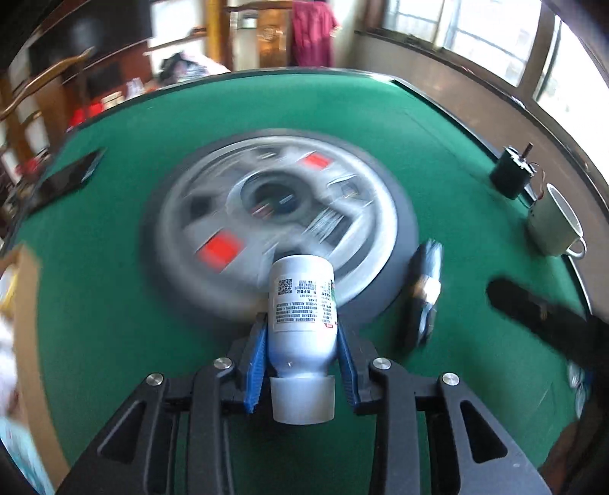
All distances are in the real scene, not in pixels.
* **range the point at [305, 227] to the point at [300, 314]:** 0.083m
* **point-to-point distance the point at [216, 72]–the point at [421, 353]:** 1.871m
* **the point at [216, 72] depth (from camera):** 1.194m
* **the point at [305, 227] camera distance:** 0.166m
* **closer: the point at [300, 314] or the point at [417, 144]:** the point at [300, 314]
